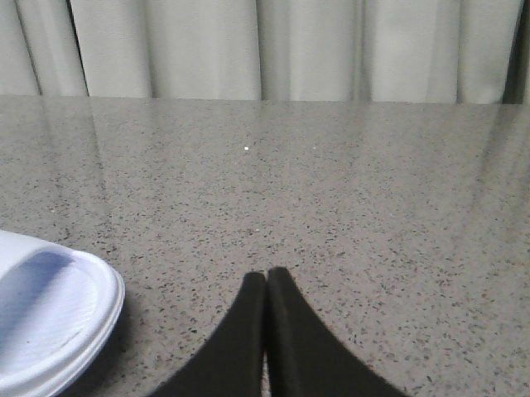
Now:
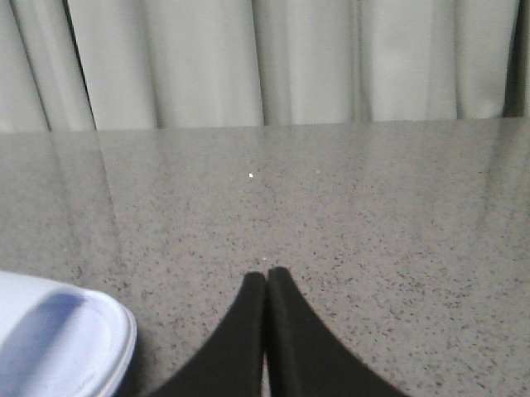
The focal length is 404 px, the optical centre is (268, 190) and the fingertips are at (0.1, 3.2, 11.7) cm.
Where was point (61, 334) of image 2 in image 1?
[47, 292]
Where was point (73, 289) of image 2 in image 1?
[60, 248]
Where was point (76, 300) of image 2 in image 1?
[63, 260]
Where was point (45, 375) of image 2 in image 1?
[28, 331]
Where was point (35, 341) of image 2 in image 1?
[19, 298]
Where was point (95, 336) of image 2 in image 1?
[82, 296]
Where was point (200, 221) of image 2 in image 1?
[193, 190]
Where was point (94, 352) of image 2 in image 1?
[80, 311]
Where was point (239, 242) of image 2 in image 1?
[232, 213]
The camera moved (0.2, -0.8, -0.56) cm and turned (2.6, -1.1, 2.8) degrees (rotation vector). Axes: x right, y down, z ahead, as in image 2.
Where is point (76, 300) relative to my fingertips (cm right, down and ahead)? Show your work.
Match in image 1: (63, 260)
Lens distortion: small
Without the rotation = (63, 260) rotated by (-2.6, 1.1, -2.8) degrees = (75, 288)
Parallax in y = 288 - 300 = -12 px
Pixels from centre = 288 - 190 = 98 px
Depth = (focal length * move down - pixels from centre * move ahead) / parallax = (404 * (-0.8) - 98 * (-0.56)) / (-12) = (-323.2 - (-54.88)) / (-12) = -268.32 / (-12) = 22.4 cm
Right of the camera = (x - centre x) * depth / focal length = (76 - 268) * 22.4 / 404 = -10.6 cm
Down from the camera = (y - centre y) * depth / focal length = (300 - 190) * 22.4 / 404 = 6.1 cm
From the fingertips = (right, down, depth) - fingertips = (-10.6, 6.1, 22.4) - (0.1, 3.2, 11.7) = (-10.7, 2.9, 10.7) cm
If I closed now, would that point be between the fingertips? no
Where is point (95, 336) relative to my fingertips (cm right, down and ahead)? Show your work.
Match in image 1: (82, 296)
Lens distortion: small
Without the rotation = (82, 296) rotated by (-2.6, 1.1, -2.8) degrees = (95, 324)
Parallax in y = 324 - 336 = -12 px
Pixels from centre = 324 - 190 = 134 px
Depth = (focal length * move down - pixels from centre * move ahead) / parallax = (404 * (-0.8) - 134 * (-0.56)) / (-12) = (-323.2 - (-75.04)) / (-12) = -248.16 / (-12) = 20.7 cm
Right of the camera ≈ -8.7 cm
Down from the camera ≈ 7.4 cm
From the fingertips = (right, down, depth) - fingertips = (-8.7, 7.4, 20.7) - (0.1, 3.2, 11.7) = (-8.8, 4.2, 9.0) cm
If I closed now, would that point be between the fingertips? no
